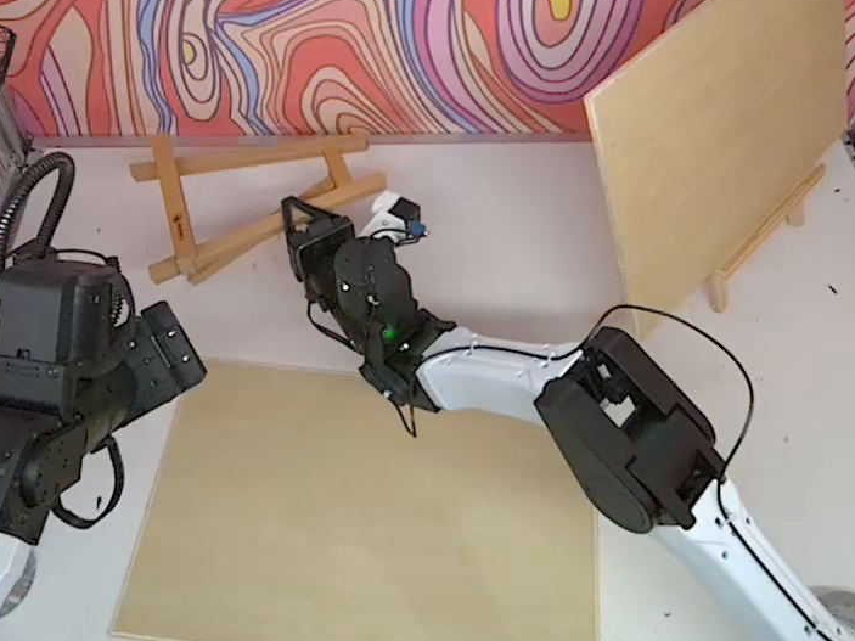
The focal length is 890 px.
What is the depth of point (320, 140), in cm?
126.4
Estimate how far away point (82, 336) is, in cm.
53.2
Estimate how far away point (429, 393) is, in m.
0.81
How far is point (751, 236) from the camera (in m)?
1.02
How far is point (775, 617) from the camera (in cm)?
65.0
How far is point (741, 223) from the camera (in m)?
1.02
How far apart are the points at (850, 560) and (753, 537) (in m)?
0.30
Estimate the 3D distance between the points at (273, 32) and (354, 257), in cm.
43.9
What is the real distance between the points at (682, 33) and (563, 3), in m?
0.30
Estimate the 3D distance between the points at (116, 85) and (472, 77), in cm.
47.7
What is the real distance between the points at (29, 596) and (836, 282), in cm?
94.8
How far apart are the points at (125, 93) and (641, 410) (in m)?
0.83
